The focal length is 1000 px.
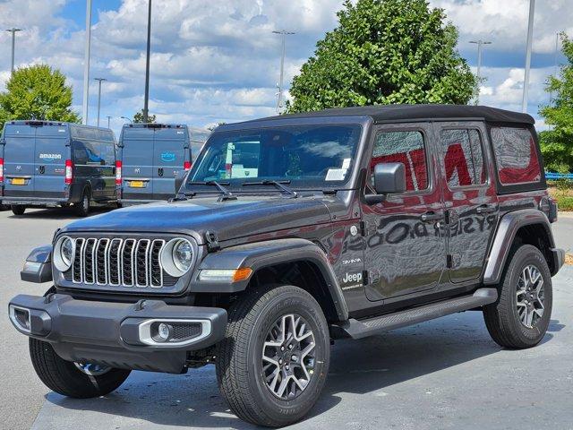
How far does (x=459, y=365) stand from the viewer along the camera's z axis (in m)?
7.41

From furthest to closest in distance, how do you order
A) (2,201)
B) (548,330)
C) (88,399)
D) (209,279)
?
(2,201) → (548,330) → (88,399) → (209,279)

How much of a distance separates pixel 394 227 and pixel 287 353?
141 centimetres

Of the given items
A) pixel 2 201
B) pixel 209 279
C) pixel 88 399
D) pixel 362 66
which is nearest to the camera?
pixel 209 279

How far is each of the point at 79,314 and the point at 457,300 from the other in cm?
297

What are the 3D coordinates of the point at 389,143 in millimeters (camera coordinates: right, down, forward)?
(713, -491, 6883)

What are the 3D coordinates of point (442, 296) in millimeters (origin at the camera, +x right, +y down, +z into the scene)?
(1130, 593, 7219)

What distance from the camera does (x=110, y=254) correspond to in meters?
5.65

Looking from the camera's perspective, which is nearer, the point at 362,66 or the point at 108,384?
the point at 108,384

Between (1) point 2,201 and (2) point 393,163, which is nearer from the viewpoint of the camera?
(2) point 393,163

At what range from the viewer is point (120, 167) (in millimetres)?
24422

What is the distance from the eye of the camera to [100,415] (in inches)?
238

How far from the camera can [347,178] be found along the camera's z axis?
255 inches

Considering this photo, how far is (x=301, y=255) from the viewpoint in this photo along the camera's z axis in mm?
5723

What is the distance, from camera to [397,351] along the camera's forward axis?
7.99 meters

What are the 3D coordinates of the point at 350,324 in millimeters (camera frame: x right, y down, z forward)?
(396, 678, 6172)

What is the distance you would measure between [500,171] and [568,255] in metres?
7.73

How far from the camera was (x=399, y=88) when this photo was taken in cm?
1880

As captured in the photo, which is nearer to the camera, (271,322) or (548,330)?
(271,322)

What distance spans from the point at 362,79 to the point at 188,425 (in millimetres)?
13657

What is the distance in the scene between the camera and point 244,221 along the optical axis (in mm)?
5680

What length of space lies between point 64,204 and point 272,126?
58.9ft

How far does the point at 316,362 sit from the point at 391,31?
1415 centimetres
